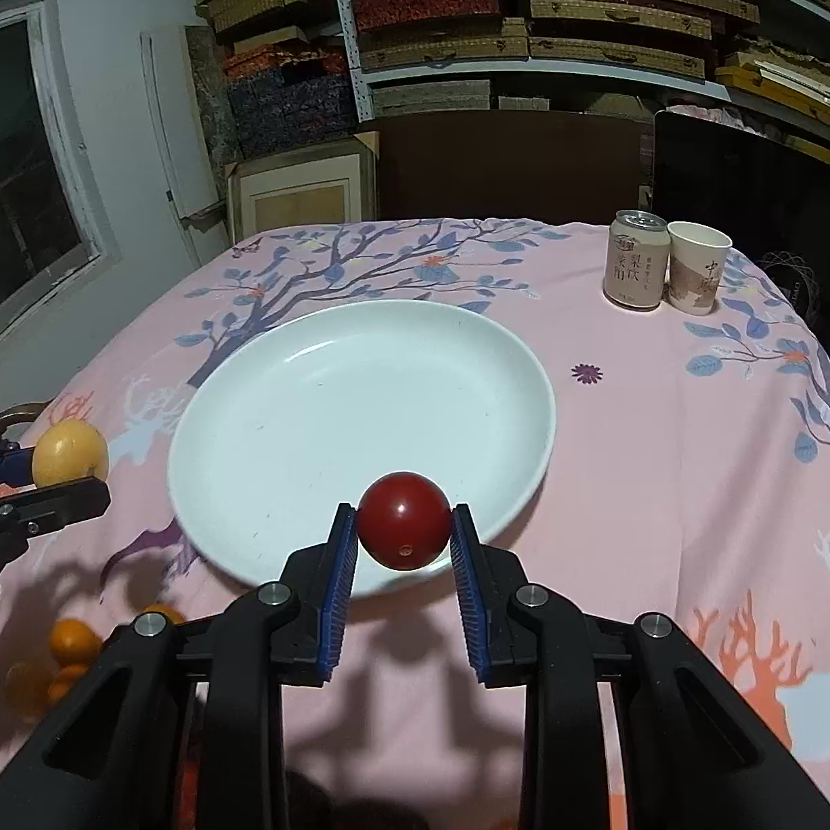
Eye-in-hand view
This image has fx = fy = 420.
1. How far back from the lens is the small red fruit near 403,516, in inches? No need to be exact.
4 in
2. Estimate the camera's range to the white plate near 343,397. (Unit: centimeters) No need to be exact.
31 cm
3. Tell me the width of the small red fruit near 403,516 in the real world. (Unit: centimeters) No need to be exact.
3 cm
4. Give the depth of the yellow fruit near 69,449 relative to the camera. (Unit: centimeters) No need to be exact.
13 cm
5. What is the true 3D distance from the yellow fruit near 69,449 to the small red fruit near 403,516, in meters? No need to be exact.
0.14 m
